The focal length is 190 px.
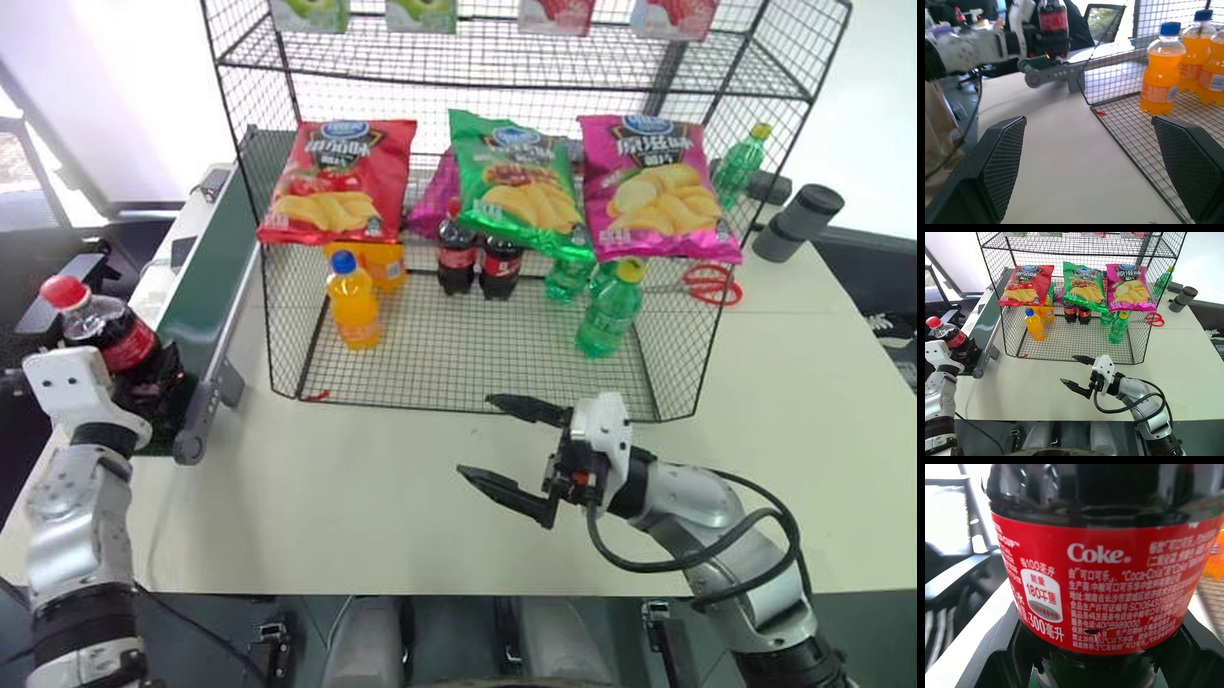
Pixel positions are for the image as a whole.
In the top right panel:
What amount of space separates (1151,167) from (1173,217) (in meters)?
0.068

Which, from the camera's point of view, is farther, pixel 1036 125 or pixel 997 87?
pixel 997 87

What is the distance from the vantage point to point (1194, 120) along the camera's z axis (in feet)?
1.077

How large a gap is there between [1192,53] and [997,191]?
416mm

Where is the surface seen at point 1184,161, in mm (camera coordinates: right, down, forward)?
(45, 20, 73)

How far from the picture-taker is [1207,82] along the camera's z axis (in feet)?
1.114

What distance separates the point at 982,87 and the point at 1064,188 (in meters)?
0.425

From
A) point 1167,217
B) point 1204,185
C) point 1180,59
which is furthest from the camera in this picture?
point 1180,59

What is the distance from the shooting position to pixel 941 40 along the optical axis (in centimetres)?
29.4

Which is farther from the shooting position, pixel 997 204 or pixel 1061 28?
pixel 1061 28

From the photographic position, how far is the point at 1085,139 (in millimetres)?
317

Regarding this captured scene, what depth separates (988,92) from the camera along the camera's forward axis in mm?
509

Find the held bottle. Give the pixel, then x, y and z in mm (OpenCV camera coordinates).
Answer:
(1052,21), at (-39, -175, 356)

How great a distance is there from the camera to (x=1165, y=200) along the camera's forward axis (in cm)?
21.7

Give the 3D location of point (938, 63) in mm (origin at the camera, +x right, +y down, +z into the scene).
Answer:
(-214, -76, 290)

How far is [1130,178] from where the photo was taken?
0.247 metres

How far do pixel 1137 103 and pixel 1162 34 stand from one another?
5.94 inches

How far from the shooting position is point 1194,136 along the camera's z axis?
7.0 cm
